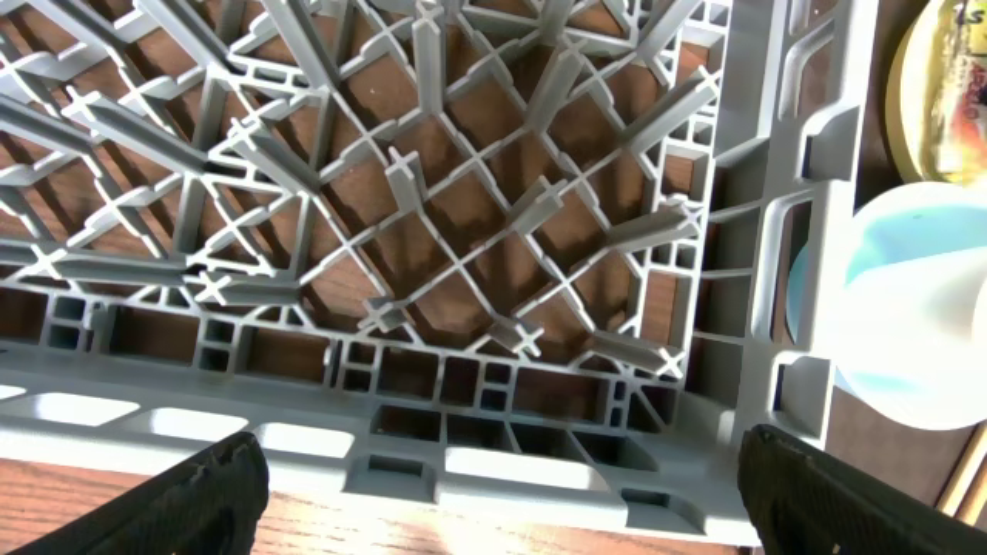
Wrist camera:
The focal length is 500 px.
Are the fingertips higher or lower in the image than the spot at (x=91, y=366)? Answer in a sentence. The fingertips are lower in the image.
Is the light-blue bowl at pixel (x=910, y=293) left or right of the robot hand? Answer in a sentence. To bring the tool in line with the light-blue bowl at pixel (x=910, y=293), nudge it right.
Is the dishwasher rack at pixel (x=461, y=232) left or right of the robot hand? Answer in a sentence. To bring the tool in line with the dishwasher rack at pixel (x=461, y=232), nudge it left.
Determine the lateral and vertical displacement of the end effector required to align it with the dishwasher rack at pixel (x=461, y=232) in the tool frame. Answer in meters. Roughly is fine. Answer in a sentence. The in-plane displacement from the gripper axis to the dishwasher rack at pixel (x=461, y=232) amounts to 0.02 m left and 0.02 m down.
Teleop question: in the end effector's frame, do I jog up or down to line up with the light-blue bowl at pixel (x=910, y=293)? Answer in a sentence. In the tool frame, the vertical direction toward the light-blue bowl at pixel (x=910, y=293) is down.
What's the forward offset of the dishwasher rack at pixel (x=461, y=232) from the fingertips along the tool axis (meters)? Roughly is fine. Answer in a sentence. The gripper's remaining advance to be level with the dishwasher rack at pixel (x=461, y=232) is 0.18 m.
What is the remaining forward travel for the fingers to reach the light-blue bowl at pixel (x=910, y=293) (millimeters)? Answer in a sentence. In the pointing direction, the distance still to close between the jaws and the light-blue bowl at pixel (x=910, y=293) is 127 mm.
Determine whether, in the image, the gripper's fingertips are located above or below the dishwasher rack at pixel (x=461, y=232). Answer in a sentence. In the image, the gripper's fingertips are below the dishwasher rack at pixel (x=461, y=232).
